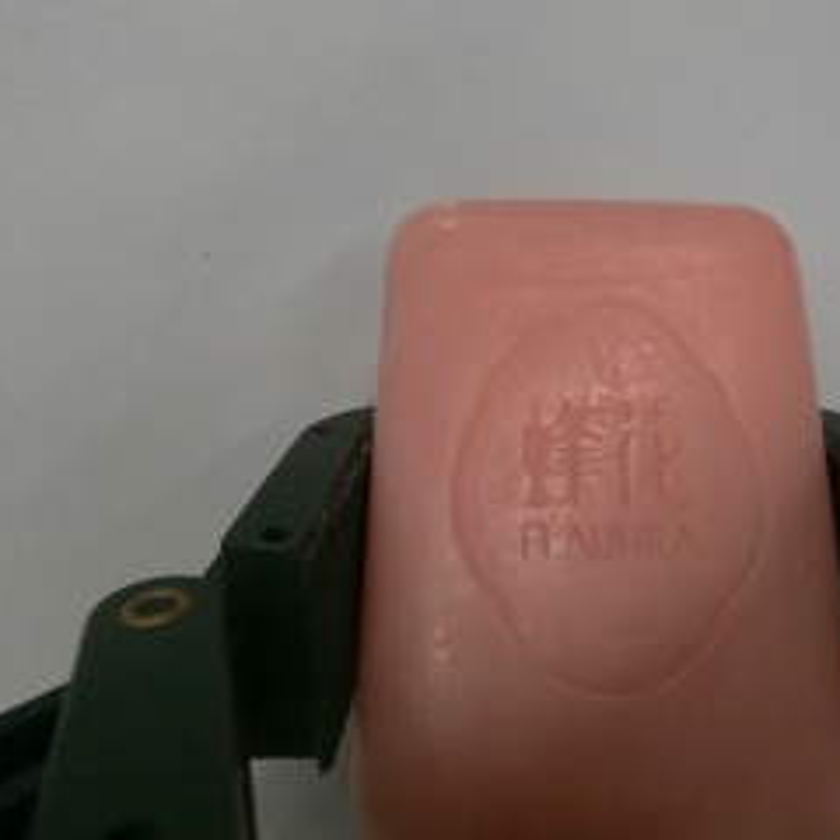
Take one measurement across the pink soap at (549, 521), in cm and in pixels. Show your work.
True span: about 4.9 cm
Edges: (372, 521), (831, 521)
Apparent span = 831 - 372 = 459 px
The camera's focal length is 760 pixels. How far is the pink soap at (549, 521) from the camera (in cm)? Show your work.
Distance = focal length * true span / apparent span = 760 * 4.9 / 459 = 8.1 cm
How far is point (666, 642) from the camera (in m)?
0.07
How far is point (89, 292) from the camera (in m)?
0.12
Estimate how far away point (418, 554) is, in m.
0.08
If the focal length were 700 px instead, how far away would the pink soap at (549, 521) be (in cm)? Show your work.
Distance = focal length * true span / apparent span = 700 * 4.9 / 459 = 7.5 cm
